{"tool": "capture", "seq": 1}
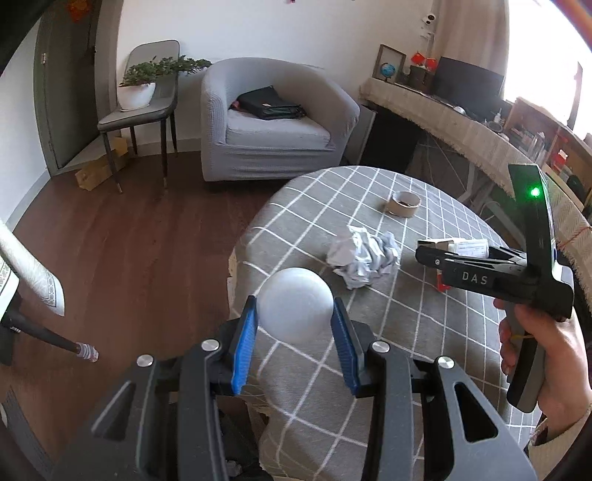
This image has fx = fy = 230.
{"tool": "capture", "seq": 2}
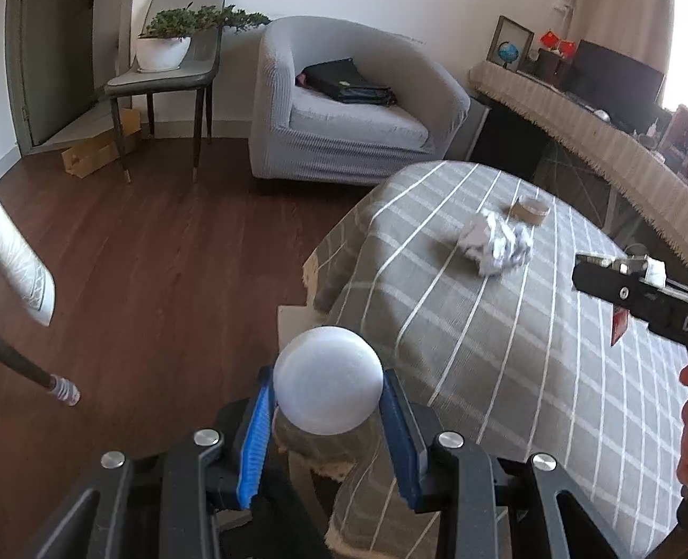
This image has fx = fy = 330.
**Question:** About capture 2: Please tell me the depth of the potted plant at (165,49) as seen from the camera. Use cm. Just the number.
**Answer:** 83.8

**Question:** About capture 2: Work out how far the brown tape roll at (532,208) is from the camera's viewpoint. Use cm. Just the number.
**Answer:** 34.3

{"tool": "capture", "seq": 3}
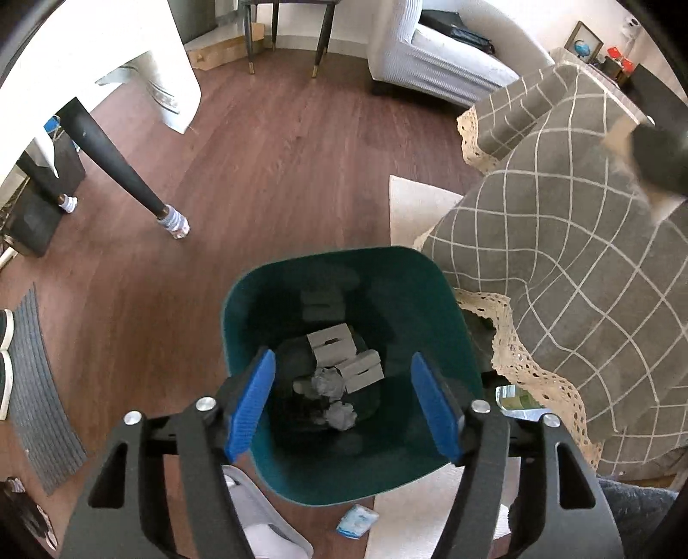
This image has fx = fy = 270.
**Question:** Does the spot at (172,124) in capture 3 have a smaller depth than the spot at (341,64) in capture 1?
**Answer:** Yes

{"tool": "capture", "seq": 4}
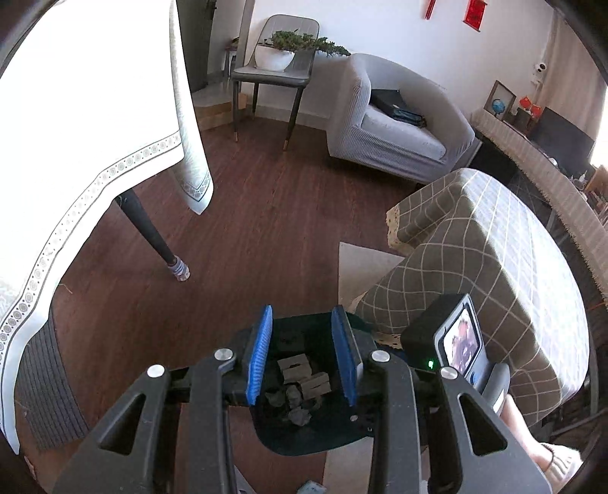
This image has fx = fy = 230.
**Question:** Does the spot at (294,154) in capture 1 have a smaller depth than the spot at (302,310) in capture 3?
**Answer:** No

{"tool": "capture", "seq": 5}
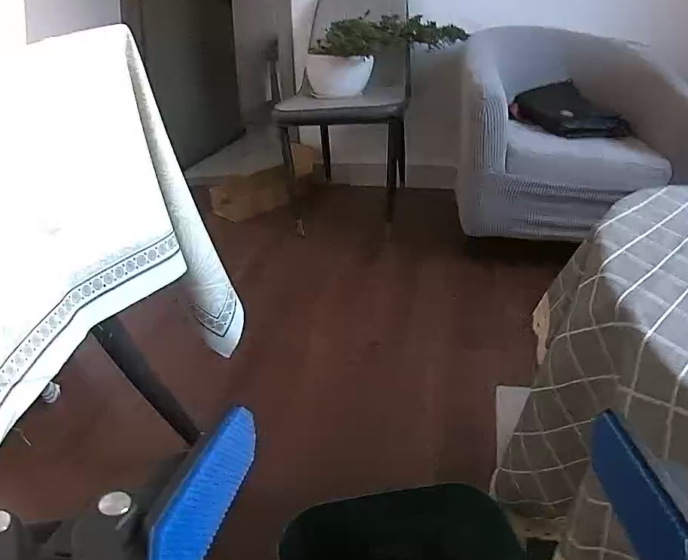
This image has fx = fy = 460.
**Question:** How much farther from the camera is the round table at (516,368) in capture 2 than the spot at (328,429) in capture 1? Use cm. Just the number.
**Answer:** 7.3

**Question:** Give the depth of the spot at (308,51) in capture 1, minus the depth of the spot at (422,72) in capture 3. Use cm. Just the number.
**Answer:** 36.2

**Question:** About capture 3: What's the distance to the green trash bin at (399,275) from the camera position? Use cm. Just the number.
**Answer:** 30.0

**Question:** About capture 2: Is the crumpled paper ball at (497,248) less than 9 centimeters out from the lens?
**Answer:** No

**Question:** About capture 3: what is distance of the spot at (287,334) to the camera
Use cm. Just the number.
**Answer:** 44.2

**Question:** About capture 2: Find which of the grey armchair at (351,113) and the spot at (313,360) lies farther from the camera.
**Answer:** grey armchair at (351,113)

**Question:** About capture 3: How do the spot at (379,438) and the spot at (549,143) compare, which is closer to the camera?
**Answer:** spot at (549,143)

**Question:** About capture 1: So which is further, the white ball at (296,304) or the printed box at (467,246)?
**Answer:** printed box

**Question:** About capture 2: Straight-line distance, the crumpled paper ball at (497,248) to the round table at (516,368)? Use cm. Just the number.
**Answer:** 8.4

